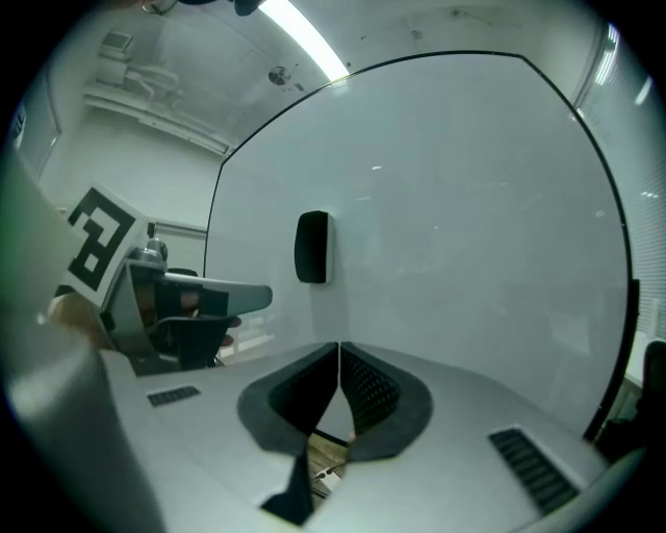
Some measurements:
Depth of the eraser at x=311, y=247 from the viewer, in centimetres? 21.8 centimetres
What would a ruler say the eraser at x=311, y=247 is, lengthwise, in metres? 0.103 metres
